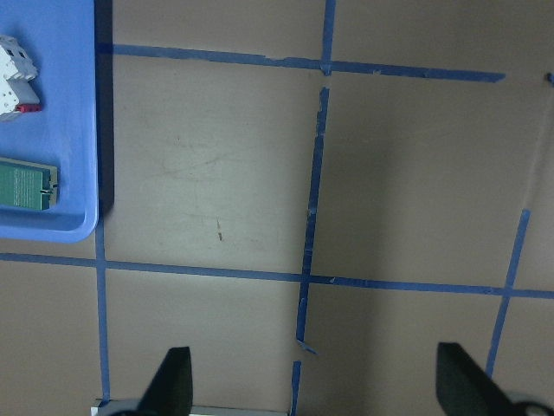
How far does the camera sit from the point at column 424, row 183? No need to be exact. ~44 centimeters
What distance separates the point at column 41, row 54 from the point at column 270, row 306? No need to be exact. ~36 centimeters
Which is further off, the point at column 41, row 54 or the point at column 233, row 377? the point at column 233, row 377
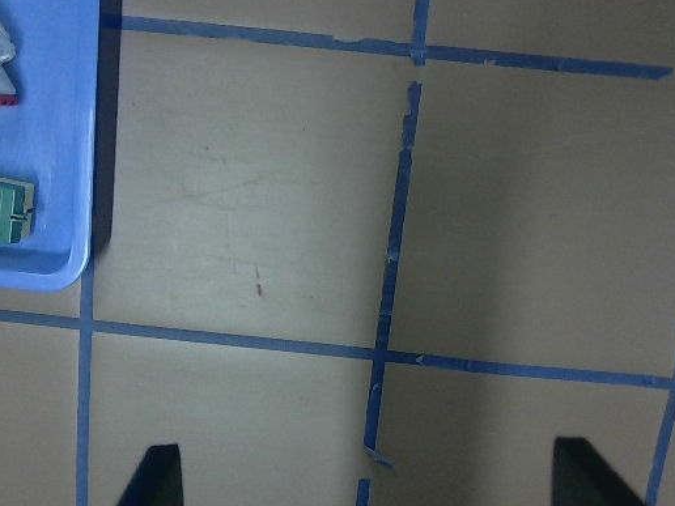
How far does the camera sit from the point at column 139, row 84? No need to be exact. ~44 centimeters
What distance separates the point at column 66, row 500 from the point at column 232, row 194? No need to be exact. ~31 centimeters
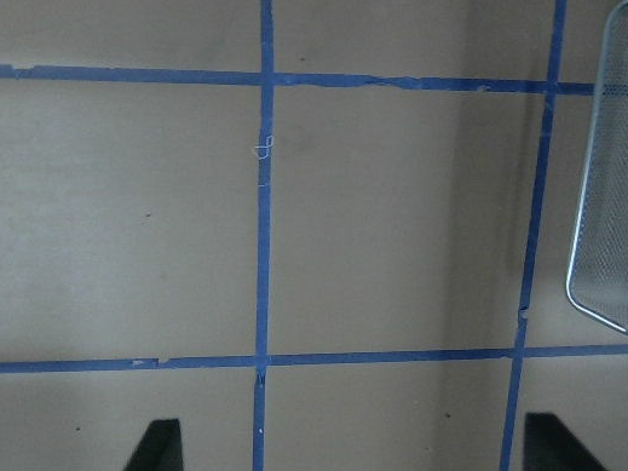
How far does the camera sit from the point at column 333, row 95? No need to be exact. ~44 centimeters
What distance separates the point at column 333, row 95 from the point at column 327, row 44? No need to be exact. ~4 centimeters
